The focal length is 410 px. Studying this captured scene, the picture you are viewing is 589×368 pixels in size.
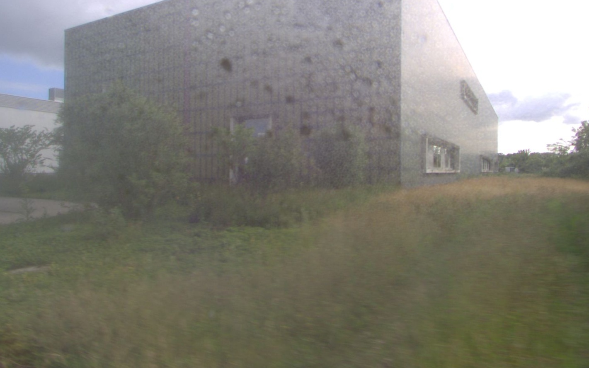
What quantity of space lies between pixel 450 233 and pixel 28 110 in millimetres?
48785

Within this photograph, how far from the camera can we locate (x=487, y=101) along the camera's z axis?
52128mm

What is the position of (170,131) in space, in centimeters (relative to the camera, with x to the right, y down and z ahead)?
(-275, -113, 883)

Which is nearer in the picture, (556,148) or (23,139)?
(23,139)

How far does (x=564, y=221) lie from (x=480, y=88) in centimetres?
3829

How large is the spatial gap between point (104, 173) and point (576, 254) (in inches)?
357

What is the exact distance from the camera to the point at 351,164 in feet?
45.2

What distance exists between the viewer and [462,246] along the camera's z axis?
7.62 metres

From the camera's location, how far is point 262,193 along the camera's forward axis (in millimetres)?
9262

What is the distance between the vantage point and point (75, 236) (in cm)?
698

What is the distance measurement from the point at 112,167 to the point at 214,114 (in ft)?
41.1

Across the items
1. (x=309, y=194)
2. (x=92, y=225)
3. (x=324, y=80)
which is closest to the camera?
(x=92, y=225)

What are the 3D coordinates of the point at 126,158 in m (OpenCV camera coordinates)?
(-3.58, -0.51, 8.48)

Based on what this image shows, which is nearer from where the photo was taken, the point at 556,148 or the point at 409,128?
the point at 409,128

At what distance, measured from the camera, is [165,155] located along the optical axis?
356 inches

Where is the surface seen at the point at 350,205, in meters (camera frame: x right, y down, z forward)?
(1.39, 0.52, 10.37)

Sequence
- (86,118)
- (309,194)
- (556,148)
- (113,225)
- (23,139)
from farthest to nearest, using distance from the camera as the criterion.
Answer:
(556,148)
(23,139)
(309,194)
(86,118)
(113,225)

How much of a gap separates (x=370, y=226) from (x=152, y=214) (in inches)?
201

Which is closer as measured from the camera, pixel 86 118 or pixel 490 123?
pixel 86 118

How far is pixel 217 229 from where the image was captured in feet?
25.3

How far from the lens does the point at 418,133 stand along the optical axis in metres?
18.8

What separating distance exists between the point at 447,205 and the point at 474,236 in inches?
162

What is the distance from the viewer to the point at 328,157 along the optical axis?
13.9 metres
